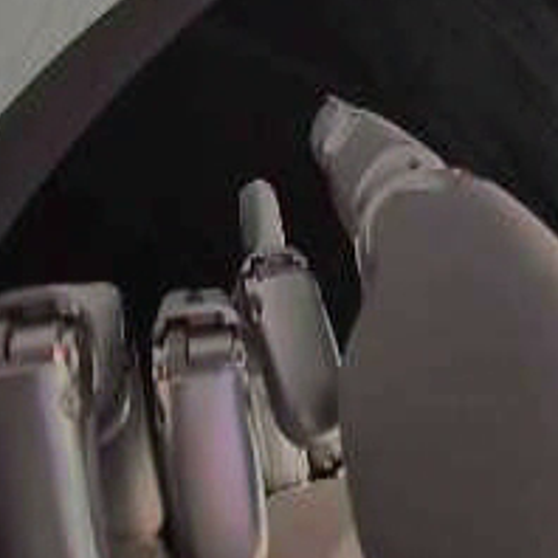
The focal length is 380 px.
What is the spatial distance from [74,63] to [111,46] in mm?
42

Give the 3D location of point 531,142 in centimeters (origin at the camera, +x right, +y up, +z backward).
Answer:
(97.2, 43.2, -123.2)

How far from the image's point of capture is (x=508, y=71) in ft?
4.309

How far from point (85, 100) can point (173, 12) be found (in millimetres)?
113

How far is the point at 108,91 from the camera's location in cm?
31.6

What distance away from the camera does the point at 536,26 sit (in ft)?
5.293

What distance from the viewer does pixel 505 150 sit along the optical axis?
1.142 meters

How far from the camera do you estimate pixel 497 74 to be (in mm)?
1261

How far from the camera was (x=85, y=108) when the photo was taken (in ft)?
0.980

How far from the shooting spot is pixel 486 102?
117.1 cm

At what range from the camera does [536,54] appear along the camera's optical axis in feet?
4.897

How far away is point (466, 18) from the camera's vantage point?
4.231 ft

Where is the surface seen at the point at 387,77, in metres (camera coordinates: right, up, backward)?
(0.298, 0.466, -1.005)

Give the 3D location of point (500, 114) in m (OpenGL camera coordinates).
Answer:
(0.800, 0.493, -1.192)
